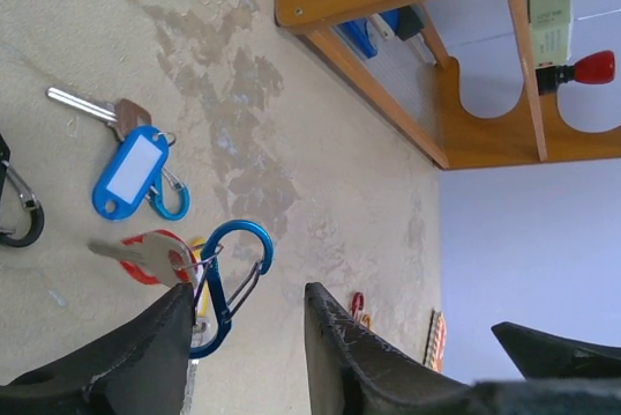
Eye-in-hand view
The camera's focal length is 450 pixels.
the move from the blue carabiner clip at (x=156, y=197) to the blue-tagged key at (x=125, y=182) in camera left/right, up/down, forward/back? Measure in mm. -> 10 mm left, 6 mm up, 18 mm back
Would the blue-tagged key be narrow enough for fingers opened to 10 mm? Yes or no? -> no
